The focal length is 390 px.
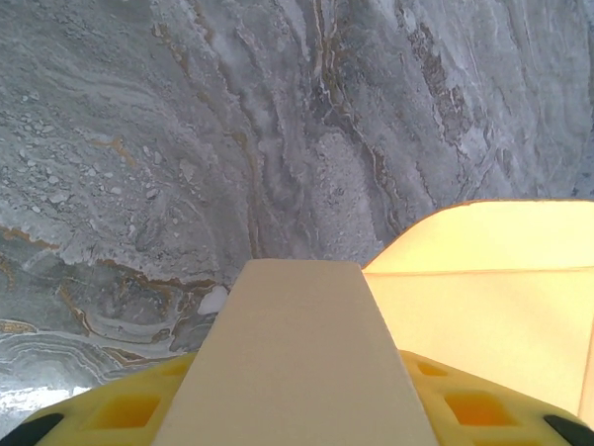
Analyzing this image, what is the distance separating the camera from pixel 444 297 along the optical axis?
0.485ft

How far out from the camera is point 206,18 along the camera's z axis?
0.18 m

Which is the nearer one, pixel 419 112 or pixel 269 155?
pixel 269 155

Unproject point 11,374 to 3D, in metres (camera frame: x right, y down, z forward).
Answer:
(-0.119, 0.063, 0.158)

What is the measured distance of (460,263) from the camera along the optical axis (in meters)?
0.14

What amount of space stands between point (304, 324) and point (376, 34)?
23.4 centimetres

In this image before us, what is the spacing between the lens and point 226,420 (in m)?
0.06

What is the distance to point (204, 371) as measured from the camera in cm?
6.6

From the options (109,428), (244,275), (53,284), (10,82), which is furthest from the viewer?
(53,284)

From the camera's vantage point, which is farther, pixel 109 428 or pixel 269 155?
pixel 269 155

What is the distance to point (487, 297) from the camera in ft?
0.49

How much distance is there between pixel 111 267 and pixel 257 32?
13.8 cm

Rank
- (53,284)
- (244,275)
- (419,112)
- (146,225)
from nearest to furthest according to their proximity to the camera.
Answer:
(244,275)
(53,284)
(146,225)
(419,112)

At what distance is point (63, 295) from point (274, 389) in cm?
14.1

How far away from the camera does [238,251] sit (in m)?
0.22

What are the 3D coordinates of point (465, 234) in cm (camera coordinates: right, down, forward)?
(5.7, 0.4, 13.2)

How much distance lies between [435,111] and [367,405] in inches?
12.01

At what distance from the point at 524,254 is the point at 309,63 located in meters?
0.16

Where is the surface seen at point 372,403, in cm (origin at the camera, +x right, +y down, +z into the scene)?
(1.2, 2.9, 6.1)

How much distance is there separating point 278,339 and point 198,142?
0.14 metres

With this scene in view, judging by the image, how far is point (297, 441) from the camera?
0.175 feet

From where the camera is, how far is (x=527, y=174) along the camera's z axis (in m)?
0.47
